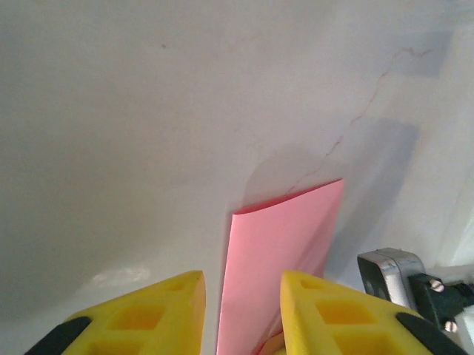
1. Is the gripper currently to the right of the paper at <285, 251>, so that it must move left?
no
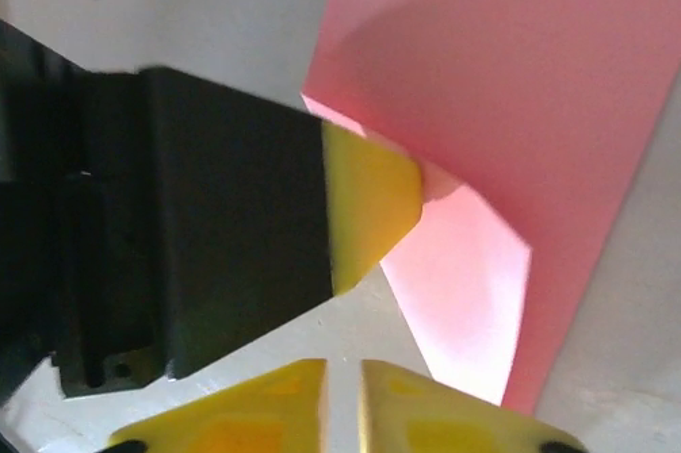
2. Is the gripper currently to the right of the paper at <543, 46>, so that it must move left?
no
